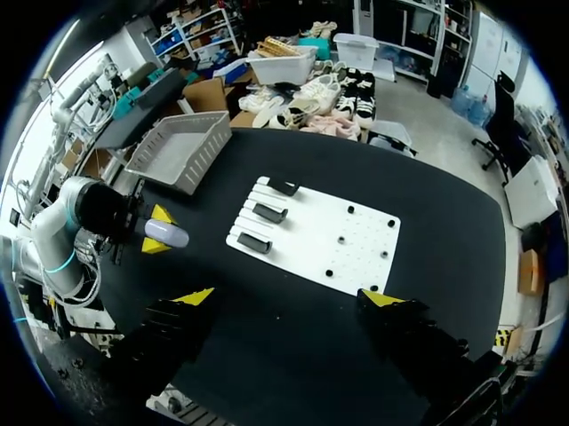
Of the board near (307, 234) and the basket near (179, 151), the one with the larger depth is the basket.
As for the case near (166, 234) and the point at (219, 94), the farther away is the point at (219, 94).
Taking depth into account, the board near (307, 234) and the basket near (179, 151) are 50.1 cm apart.
Looking at the point at (136, 272) and the point at (431, 157), what sits nearer the lens is the point at (136, 272).
As the crow flies, the point at (403, 195) to the case near (166, 234) is 40.5 cm.
The point at (136, 272) and the point at (431, 157) are 198.5 cm apart.
